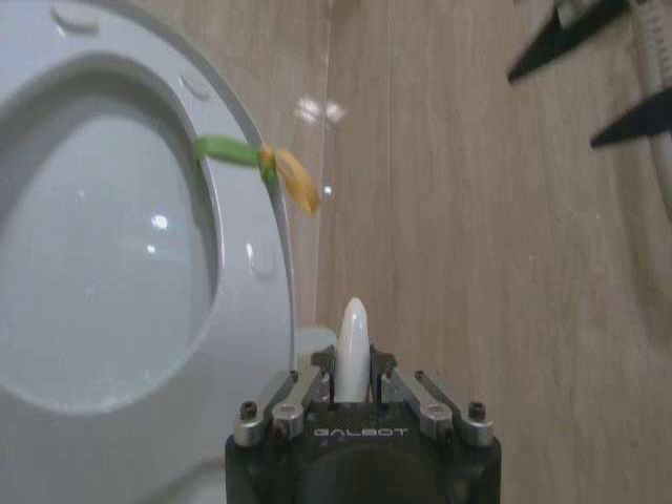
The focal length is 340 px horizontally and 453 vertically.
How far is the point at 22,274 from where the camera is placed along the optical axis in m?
0.314

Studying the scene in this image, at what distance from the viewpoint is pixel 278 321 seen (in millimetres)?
378

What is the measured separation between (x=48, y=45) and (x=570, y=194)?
0.640 m

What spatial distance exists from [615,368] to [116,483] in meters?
0.518

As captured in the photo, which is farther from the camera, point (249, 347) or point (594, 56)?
point (594, 56)

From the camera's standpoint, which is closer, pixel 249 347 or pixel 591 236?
pixel 249 347

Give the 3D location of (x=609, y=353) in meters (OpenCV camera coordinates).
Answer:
(0.325, 0.088, 0.403)

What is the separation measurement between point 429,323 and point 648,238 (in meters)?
0.313

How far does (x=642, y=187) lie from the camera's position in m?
0.408

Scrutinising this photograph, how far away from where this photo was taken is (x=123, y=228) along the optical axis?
1.244ft

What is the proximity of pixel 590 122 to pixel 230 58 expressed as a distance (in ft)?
2.521

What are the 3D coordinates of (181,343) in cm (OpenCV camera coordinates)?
(-16.9, 7.1, 36.4)

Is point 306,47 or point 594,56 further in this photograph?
point 306,47

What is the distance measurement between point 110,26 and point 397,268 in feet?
1.768

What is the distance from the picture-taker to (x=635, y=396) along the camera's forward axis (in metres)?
0.378

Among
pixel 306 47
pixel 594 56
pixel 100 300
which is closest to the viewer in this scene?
pixel 100 300

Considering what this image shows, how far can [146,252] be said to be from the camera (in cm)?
38.5

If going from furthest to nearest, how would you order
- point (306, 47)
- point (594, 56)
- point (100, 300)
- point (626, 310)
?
point (306, 47)
point (594, 56)
point (626, 310)
point (100, 300)

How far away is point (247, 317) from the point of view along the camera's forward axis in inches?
13.97

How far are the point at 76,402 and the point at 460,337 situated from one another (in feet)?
1.656

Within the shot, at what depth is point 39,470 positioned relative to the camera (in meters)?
0.251

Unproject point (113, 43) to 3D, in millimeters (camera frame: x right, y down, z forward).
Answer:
(-269, -190, 405)

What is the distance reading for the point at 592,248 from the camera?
1.427ft
